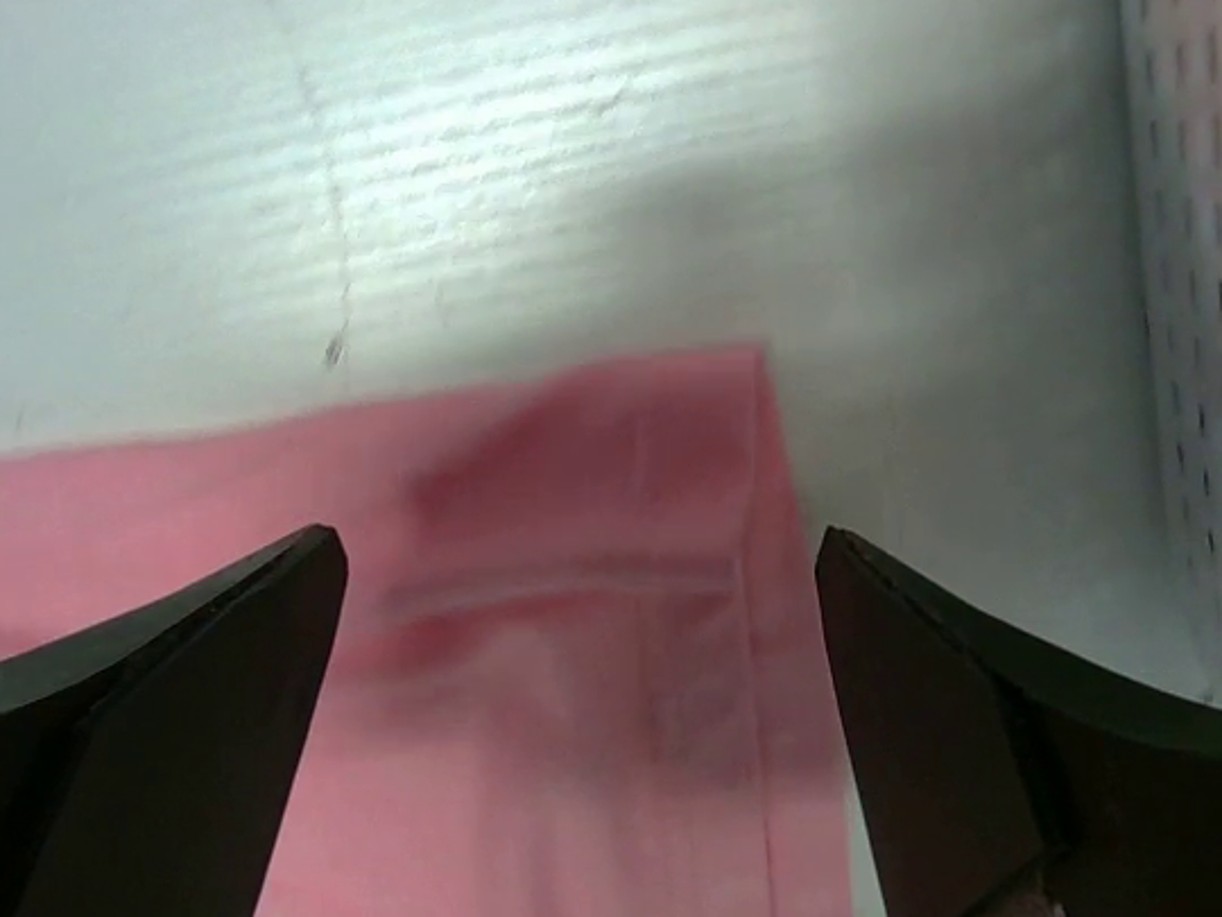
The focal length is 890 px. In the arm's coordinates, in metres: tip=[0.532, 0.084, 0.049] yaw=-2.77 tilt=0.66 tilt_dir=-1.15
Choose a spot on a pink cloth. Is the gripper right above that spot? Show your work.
Pink cloth: pixel (573, 775)
Where the gripper would land: (592, 497)
Error right in the picture ~ -0.004 m
Error up in the picture ~ -0.066 m
Picture right, in the arm's axes = (cos(yaw), sin(yaw)) = (cos(-2.77), sin(-2.77)) = (-0.932, -0.363)
Picture up, in the arm's axes = (-sin(yaw), cos(yaw)) = (0.363, -0.932)
Move = error right * picture right + error up * picture up = -0.004 * (-0.932, -0.363) + (-0.066) * (0.363, -0.932) = (-0.020, 0.063) m
Goal = tip + move = (0.532, 0.084) + (-0.020, 0.063) = (0.512, 0.147) m
Distance to move = sqrt((-0.020)**2 + 0.063**2) = 0.066 m
Lined up (within 0.02 m)? 0.066 >= 0.02, so no
